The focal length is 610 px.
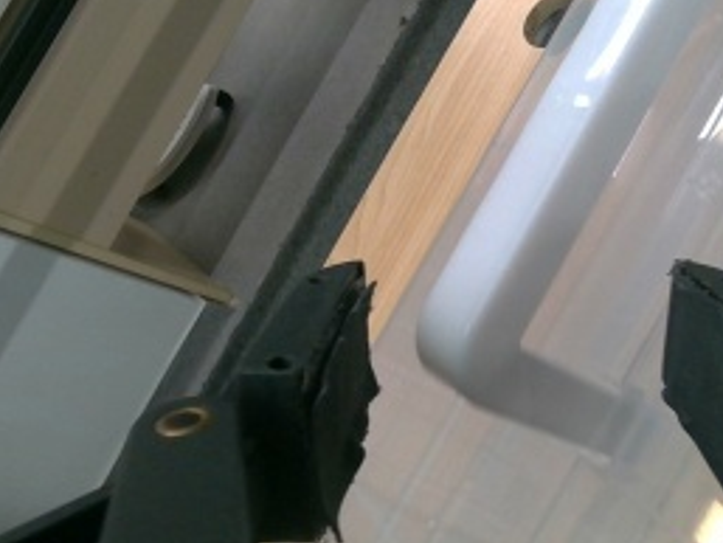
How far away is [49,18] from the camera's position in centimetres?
88.1

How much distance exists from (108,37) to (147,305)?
1.827 feet

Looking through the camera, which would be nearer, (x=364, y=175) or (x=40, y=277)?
(x=40, y=277)

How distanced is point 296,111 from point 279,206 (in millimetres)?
280

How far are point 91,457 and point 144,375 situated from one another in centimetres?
21.6

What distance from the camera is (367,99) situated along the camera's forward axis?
150.2 centimetres

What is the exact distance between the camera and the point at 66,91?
122.8 cm

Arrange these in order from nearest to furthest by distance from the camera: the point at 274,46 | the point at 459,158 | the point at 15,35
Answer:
1. the point at 459,158
2. the point at 15,35
3. the point at 274,46

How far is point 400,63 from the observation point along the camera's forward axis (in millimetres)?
1466

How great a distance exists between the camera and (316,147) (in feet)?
5.137

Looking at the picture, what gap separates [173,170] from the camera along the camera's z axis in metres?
1.876

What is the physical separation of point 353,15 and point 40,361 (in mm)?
1110

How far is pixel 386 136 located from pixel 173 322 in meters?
0.655

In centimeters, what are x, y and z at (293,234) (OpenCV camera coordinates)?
(-15.5, -8.8, 151.3)

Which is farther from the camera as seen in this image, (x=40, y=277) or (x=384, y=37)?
(x=384, y=37)

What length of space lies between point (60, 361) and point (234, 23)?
0.797 metres

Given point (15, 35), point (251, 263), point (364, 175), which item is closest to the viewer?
point (15, 35)

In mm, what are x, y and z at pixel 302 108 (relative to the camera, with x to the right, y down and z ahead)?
(-149, -432, 1659)

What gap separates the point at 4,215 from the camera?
1.239 metres

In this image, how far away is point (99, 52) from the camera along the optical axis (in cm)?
123.4

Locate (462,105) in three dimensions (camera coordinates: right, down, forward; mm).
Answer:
(79, -128, 463)

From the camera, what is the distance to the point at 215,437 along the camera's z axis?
0.227 ft

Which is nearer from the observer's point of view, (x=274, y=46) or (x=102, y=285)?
(x=102, y=285)
